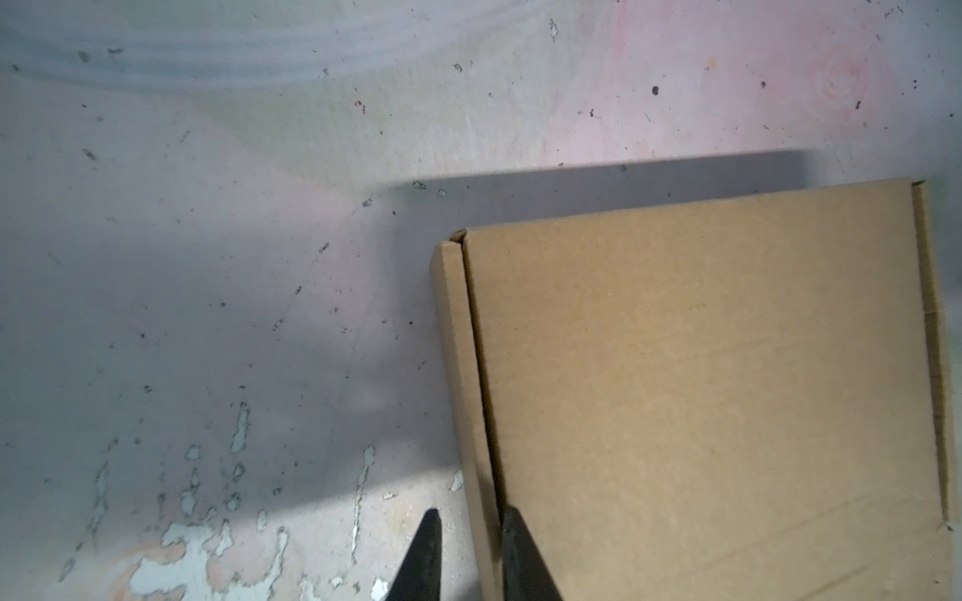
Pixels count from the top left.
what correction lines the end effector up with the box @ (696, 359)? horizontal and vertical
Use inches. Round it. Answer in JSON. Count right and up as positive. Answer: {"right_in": 3, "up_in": 1}
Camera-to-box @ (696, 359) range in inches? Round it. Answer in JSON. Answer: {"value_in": 5}
